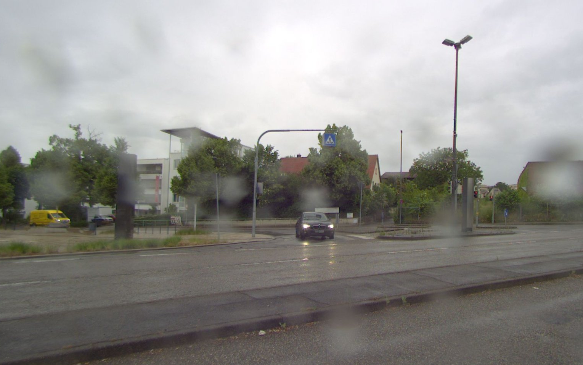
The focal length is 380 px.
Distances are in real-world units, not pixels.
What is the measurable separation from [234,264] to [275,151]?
61.3 m

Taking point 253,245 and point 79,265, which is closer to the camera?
point 79,265

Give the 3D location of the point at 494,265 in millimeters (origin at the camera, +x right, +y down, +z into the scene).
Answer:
(4412, 1719, 7962)

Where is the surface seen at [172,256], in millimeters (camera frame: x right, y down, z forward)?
(-3301, 1972, 10412)

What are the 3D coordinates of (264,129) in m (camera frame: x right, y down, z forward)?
(-1.71, -3.17, 23.60)

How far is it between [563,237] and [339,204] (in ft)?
102

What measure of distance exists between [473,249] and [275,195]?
3677 cm

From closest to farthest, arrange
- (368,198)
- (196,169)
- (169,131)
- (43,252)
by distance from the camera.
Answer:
1. (43,252)
2. (196,169)
3. (368,198)
4. (169,131)

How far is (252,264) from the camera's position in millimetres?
9060

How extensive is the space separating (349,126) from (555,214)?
23.2m

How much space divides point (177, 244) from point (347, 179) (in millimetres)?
30929

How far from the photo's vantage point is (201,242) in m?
14.6

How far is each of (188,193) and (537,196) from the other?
1374 inches

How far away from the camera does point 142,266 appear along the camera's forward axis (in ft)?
28.4

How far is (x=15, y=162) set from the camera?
66.9 metres

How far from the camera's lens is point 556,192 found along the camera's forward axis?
38.6 m

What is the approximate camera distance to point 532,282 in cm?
691

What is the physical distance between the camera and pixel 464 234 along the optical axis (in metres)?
18.0

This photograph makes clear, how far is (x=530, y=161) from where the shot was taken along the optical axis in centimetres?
7129

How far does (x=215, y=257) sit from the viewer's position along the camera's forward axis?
390 inches

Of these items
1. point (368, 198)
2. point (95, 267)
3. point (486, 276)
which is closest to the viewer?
point (486, 276)

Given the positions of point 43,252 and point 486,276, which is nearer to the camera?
point 486,276

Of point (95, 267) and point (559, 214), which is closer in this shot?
point (95, 267)
